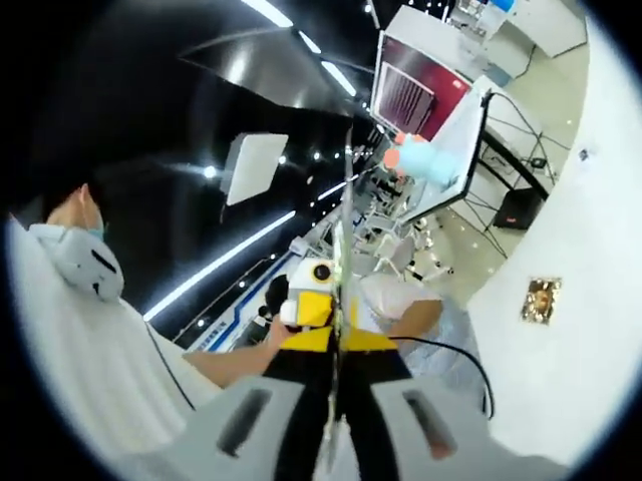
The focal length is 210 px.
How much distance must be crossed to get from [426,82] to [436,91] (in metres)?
0.030

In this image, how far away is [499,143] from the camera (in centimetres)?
42.7

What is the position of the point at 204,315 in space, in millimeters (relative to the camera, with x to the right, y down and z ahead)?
(-2546, 1563, 3257)

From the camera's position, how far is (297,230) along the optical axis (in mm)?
5758

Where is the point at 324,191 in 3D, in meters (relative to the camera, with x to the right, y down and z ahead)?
(-0.314, -1.178, 5.724)

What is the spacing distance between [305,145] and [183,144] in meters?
2.567

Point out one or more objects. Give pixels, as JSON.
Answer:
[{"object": "gold foil square", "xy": [542, 299]}, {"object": "white shirt", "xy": [81, 371]}]

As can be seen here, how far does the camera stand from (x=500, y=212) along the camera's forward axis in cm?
126.0

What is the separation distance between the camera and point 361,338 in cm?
9.7

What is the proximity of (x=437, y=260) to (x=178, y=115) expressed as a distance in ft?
10.410

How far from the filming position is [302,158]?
402.2 centimetres

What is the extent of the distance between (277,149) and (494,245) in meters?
2.807

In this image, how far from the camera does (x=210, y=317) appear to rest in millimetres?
3179

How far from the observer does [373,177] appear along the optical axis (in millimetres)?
5784

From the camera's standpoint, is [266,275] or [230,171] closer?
[230,171]

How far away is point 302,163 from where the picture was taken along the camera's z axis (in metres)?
4.133

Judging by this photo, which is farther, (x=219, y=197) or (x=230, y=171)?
(x=219, y=197)

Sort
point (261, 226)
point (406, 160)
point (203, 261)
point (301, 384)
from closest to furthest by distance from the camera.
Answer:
point (301, 384)
point (406, 160)
point (203, 261)
point (261, 226)
